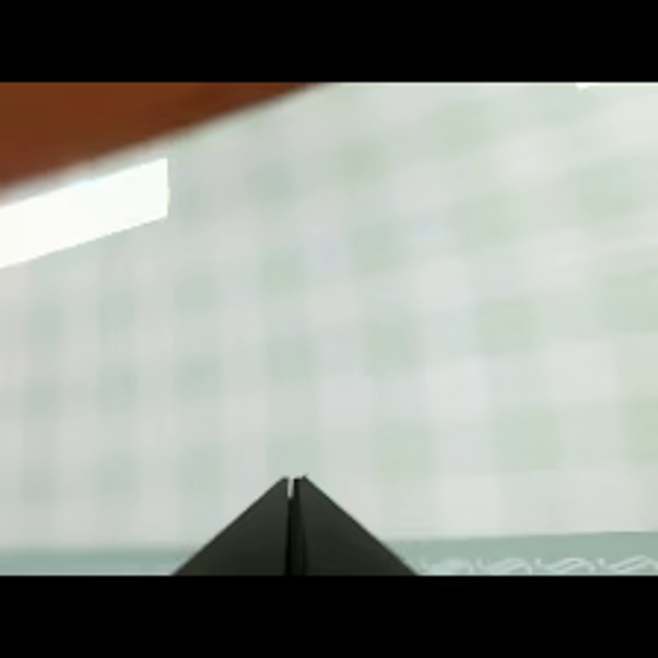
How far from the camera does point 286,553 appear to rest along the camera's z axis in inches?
6.50

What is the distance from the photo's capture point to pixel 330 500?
17.3 centimetres

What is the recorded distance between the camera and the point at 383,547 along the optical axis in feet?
0.471

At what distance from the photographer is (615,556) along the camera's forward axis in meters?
0.399

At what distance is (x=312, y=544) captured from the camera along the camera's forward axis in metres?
0.151

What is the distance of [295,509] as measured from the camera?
17.1cm

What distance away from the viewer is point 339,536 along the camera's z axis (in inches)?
5.91

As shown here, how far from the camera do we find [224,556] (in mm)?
138

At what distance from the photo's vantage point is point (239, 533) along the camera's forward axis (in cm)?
15.1
